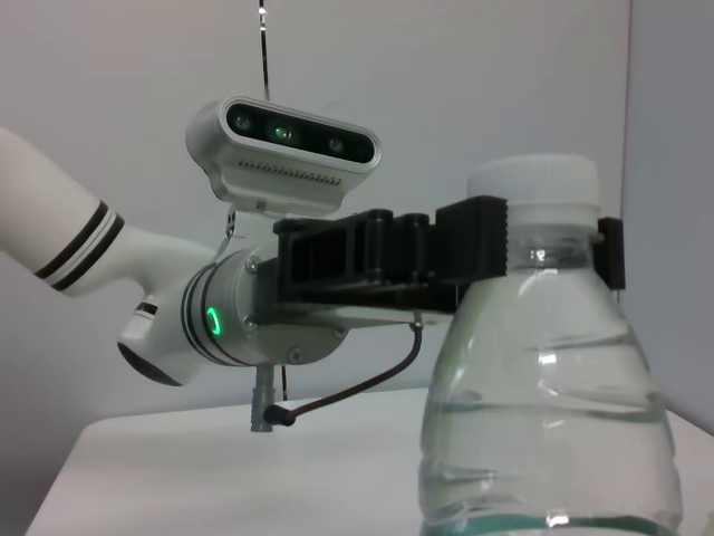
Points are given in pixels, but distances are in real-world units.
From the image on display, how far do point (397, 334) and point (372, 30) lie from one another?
33.3cm

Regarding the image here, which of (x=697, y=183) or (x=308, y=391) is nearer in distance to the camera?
(x=697, y=183)

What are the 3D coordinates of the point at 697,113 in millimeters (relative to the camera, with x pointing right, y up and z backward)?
(312, 146, -639)

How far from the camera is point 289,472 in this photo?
23.30 inches

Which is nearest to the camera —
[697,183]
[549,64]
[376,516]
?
[376,516]

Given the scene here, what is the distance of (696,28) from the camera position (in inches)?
24.81

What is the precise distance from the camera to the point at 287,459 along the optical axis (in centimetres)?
61.7

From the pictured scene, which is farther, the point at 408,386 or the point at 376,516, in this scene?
the point at 408,386

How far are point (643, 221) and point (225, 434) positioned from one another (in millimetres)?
498

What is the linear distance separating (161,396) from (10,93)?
342 millimetres

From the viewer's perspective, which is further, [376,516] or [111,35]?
[111,35]

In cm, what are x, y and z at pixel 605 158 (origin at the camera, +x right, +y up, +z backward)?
(27.3, 12.7, -77.3)

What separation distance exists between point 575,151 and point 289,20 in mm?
344

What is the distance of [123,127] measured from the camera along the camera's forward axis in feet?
2.236

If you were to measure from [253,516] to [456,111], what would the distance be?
0.459 meters

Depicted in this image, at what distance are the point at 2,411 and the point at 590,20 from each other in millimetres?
747

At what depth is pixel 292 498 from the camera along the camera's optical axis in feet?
1.795

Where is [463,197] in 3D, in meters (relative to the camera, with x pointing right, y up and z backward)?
(0.111, 0.081, -0.758)

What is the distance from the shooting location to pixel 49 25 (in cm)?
65.1

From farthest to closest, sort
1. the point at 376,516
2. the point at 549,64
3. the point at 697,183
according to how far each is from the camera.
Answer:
the point at 549,64 > the point at 697,183 > the point at 376,516

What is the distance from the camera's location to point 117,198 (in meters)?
0.694

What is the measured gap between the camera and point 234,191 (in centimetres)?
31.1

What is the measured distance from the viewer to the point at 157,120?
27.03 inches
